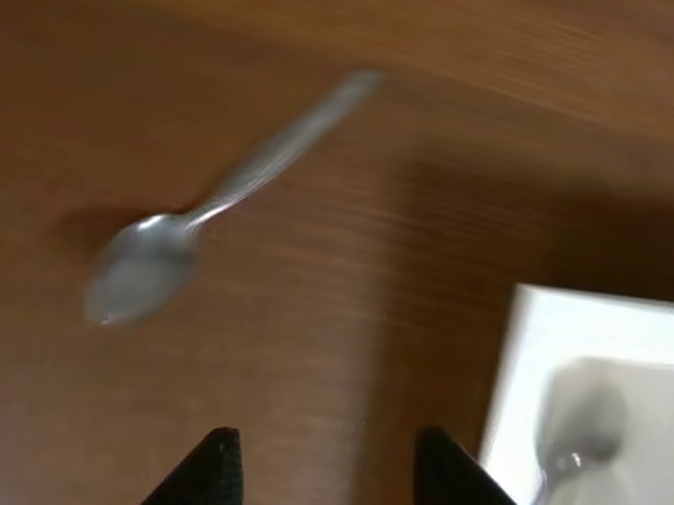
Q: How distant is the surface at (x=148, y=370) from the surface at (x=525, y=9) in inches?
A: about 8.0 inches
Q: Tell me the distance between the camera and the surface at (x=653, y=178). (Unit: inches)
A: about 9.6 inches
Q: How far into the scene is the surface at (x=599, y=105), counting from the camera in inches?
A: about 9.2 inches
Q: depth of the surface at (x=44, y=352)
(Unit: inches)
A: about 8.4 inches
Q: Determine whether the surface at (x=525, y=9) is located at a distance greater than 4 inches from the camera. Yes or no?
A: yes
Q: What's the camera-distance offset of the surface at (x=148, y=370) beyond the surface at (x=526, y=305) in inches?
A: about 1.2 inches
Q: What depth does the camera see the surface at (x=448, y=112) at in inches?
A: about 8.7 inches
